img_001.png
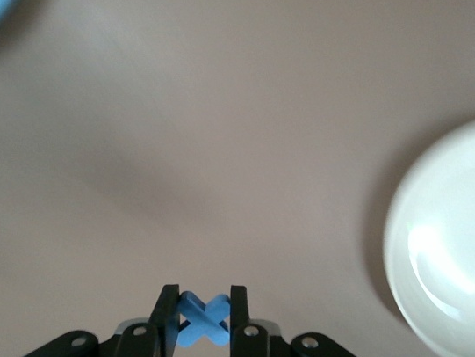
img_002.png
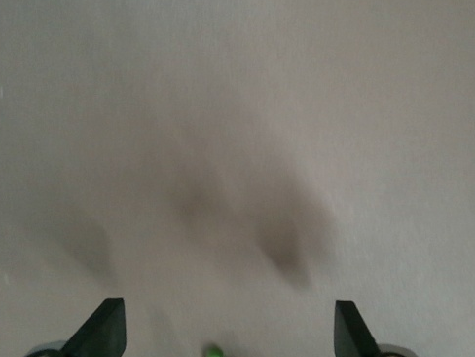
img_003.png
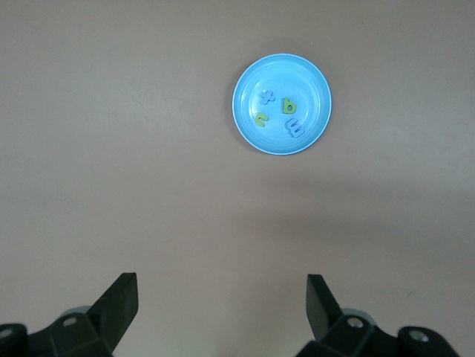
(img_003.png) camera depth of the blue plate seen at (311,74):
22.7 in
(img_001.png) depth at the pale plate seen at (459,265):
11.2 in
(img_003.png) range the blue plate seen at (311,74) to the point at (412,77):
8.5 in
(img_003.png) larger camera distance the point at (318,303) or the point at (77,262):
the point at (77,262)
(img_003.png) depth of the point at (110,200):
24.9 in
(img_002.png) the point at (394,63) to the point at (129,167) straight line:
4.9 in
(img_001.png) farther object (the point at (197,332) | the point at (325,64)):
the point at (325,64)
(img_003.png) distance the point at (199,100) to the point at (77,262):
18.1 in
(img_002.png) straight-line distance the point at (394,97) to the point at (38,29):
6.1 in
